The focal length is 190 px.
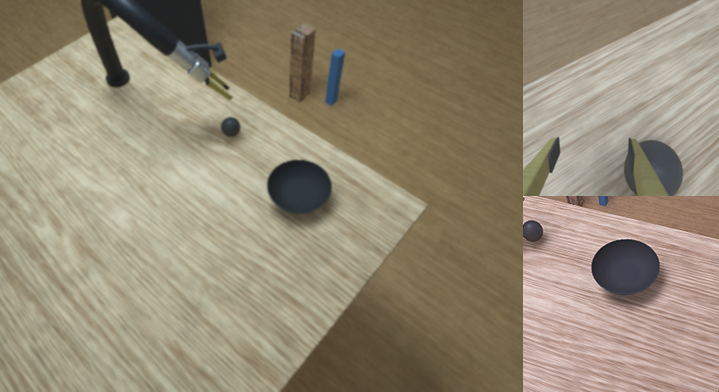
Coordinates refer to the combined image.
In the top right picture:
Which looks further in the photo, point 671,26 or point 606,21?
point 606,21

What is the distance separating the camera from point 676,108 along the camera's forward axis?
28.8 centimetres

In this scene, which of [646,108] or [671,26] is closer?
[646,108]

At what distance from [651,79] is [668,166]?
0.143m

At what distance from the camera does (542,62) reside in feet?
4.069

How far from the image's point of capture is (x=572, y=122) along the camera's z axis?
0.829 ft

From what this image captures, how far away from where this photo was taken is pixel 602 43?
4.503ft

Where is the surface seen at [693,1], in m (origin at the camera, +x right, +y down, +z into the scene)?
(0.634, -0.854, 1.672)

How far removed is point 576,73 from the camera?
0.277 meters

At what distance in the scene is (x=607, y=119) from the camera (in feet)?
0.863

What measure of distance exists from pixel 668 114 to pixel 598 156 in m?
0.118

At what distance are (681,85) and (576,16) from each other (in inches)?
52.46

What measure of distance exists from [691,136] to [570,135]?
0.568 ft

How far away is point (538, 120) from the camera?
0.245 m

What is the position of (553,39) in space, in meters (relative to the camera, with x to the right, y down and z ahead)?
(-0.479, -0.418, 1.311)

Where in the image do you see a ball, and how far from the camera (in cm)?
(661, 165), 19.1 cm

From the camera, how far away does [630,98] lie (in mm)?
279
